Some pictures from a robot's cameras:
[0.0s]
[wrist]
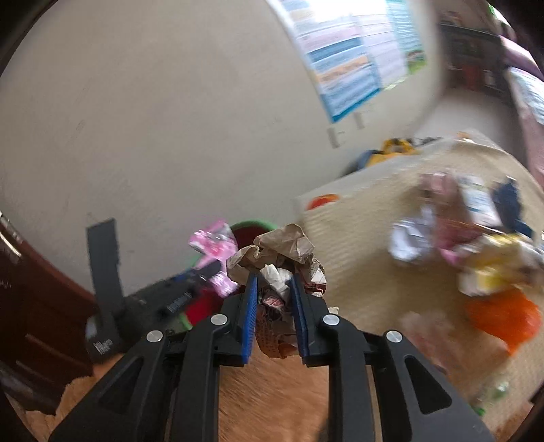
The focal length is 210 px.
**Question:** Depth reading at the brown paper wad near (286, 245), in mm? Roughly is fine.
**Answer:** 126 millimeters.

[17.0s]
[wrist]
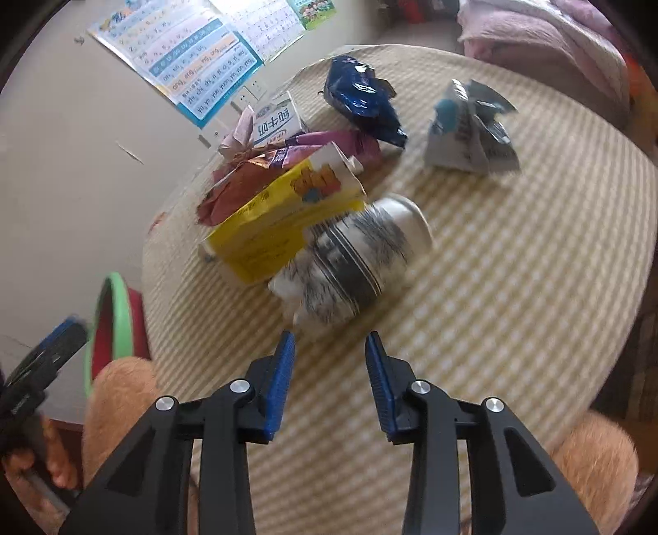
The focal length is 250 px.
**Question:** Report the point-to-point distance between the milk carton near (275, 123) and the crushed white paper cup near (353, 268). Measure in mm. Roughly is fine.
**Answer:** 184 millimeters.

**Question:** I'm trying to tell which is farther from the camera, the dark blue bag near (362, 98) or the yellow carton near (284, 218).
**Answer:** The dark blue bag.

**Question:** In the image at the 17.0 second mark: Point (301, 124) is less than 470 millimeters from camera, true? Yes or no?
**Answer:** Yes.

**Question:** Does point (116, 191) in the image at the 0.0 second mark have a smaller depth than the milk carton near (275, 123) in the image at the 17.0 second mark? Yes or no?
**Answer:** No.

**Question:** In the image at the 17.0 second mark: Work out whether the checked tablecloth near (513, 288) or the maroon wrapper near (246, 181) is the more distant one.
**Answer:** The maroon wrapper.

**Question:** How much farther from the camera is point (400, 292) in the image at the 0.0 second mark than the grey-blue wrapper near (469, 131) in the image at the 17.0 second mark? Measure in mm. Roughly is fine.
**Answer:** 97 millimeters.

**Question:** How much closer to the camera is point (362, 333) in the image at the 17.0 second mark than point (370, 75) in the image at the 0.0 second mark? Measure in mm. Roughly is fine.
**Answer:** 510 millimeters.

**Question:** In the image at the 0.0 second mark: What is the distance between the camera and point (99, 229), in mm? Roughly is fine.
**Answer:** 123 millimeters.

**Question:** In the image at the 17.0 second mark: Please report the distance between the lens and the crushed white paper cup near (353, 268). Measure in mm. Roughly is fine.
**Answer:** 116 millimeters.

